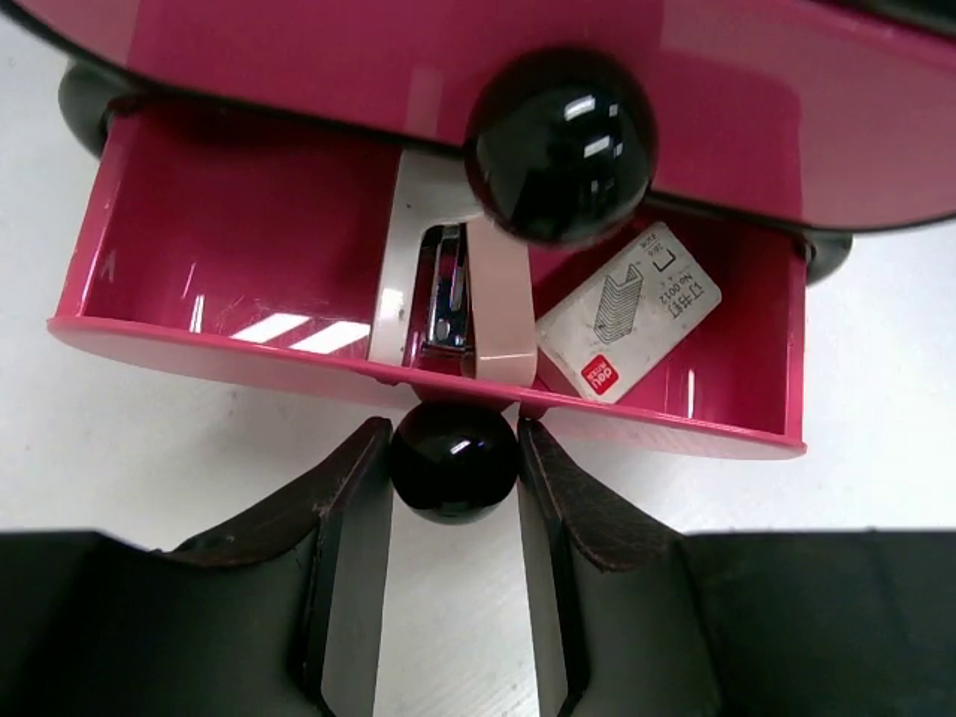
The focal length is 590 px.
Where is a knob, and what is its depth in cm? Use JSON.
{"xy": [453, 451], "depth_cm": 12.3}
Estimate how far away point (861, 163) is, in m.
0.108
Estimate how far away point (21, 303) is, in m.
0.202
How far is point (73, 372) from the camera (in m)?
0.202
